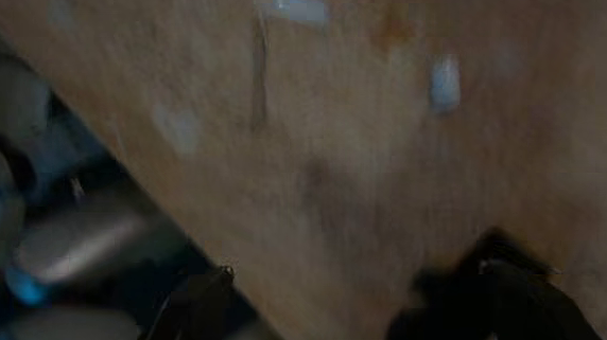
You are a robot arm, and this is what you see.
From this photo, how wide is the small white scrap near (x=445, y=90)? approx. 12 millimeters
